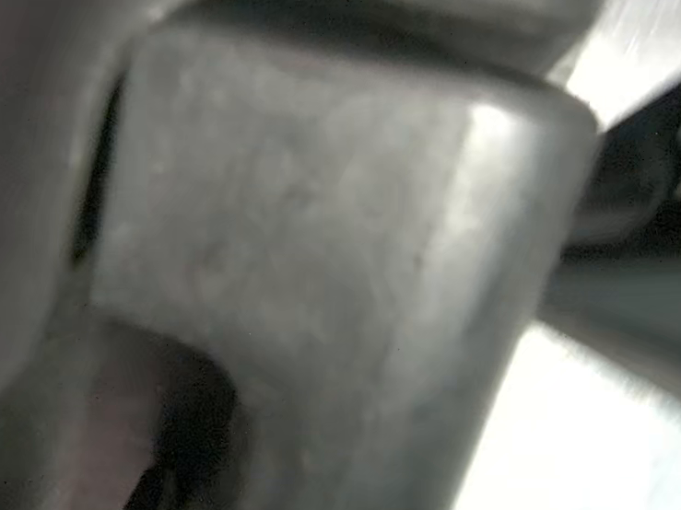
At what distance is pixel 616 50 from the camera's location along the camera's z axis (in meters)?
0.25

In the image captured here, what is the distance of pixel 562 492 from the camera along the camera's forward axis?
32.3 centimetres

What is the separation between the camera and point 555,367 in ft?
0.98

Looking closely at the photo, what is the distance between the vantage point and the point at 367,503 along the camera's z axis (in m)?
0.07

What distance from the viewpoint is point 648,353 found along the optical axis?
0.451 feet
